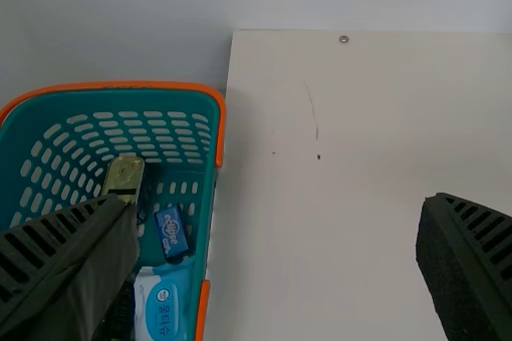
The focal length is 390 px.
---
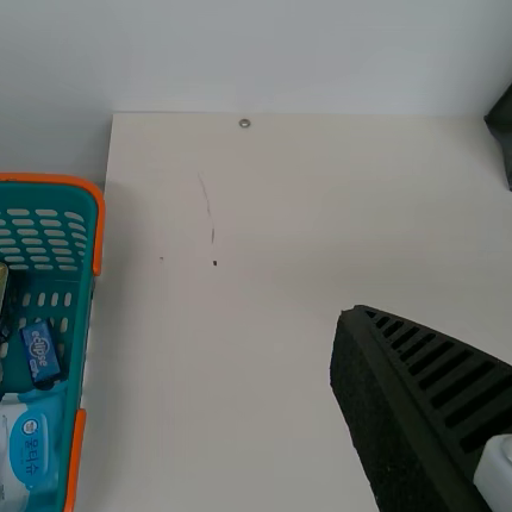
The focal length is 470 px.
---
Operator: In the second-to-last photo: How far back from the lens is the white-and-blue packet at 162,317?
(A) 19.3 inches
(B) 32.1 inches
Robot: (A) 19.3 inches
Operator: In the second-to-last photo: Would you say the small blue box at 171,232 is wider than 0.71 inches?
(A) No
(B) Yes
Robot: (B) Yes
